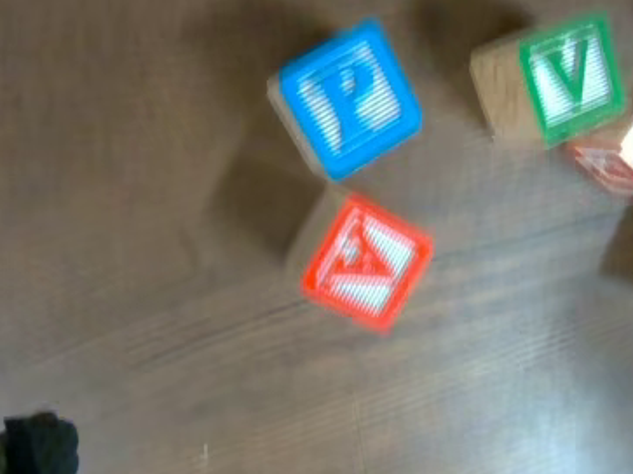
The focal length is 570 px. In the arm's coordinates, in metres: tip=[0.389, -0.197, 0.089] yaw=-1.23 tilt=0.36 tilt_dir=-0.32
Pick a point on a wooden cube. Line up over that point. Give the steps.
Wooden cube: pixel (358, 260)
Going straight down, the gripper lands at: (283, 292)
Error right in the picture ~ 0.018 m
Error up in the picture ~ 0.016 m
Picture right, in the arm's axes = (cos(yaw), sin(yaw)) = (cos(-1.23), sin(-1.23)) = (0.334, -0.942)
Picture up, in the arm's axes = (-sin(yaw), cos(yaw)) = (0.942, 0.334)
Move = error right * picture right + error up * picture up = 0.018 * (0.334, -0.942) + 0.016 * (0.942, 0.334) = (0.021, -0.012) m
New position = tip + move = (0.389, -0.197) + (0.021, -0.012) = (0.410, -0.209) m
Distance to move = sqrt(0.021**2 + (-0.012)**2) = 0.024 m
Lined up already (within 0.02 m)? 0.024 >= 0.02, so no
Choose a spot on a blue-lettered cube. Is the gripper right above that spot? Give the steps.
Blue-lettered cube: pixel (342, 94)
Going straight down, the gripper lands at: (283, 292)
Error right in the picture ~ 0.013 m
Error up in the picture ~ 0.061 m
Picture right, in the arm's axes = (cos(yaw), sin(yaw)) = (cos(-1.23), sin(-1.23)) = (0.334, -0.942)
Picture up, in the arm's axes = (-sin(yaw), cos(yaw)) = (0.942, 0.334)
Move = error right * picture right + error up * picture up = 0.013 * (0.334, -0.942) + 0.061 * (0.942, 0.334) = (0.062, 0.008) m
New position = tip + move = (0.389, -0.197) + (0.062, 0.008) = (0.451, -0.189) m
Distance to move = sqrt(0.062**2 + 0.008**2) = 0.063 m
Lined up (within 0.02 m)? 0.063 >= 0.02, so no
